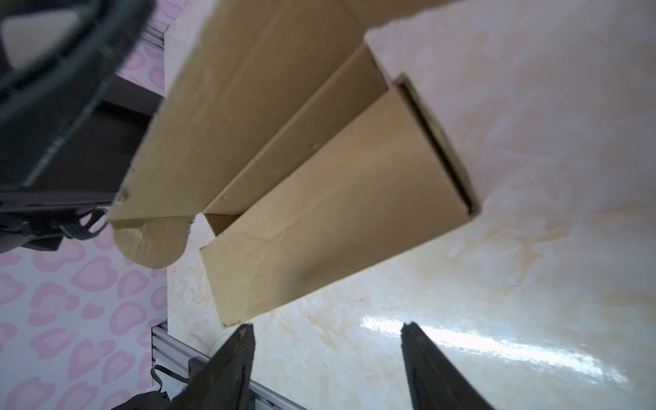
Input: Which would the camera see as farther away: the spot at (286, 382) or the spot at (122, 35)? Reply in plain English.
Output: Of the spot at (286, 382) and the spot at (122, 35), the camera is farther from the spot at (286, 382).
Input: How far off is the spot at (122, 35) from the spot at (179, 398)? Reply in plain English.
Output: The straight-line distance between the spot at (179, 398) and the spot at (122, 35) is 10 centimeters.
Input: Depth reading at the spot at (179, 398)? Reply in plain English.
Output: From the viewpoint of this photo, the spot at (179, 398) is 6 centimeters away.
